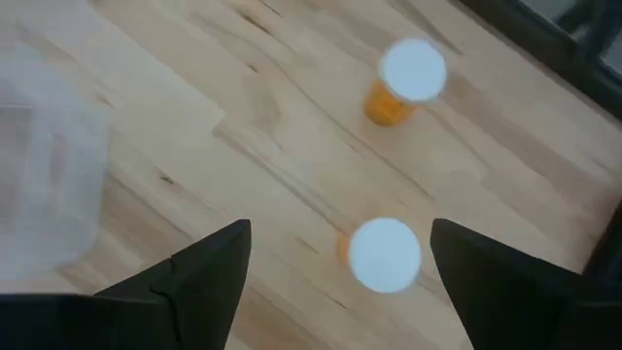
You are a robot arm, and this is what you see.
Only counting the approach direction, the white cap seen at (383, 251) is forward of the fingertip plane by 6.8 cm.
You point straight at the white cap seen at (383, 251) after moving 3.3 cm to the right and 5.4 cm down.
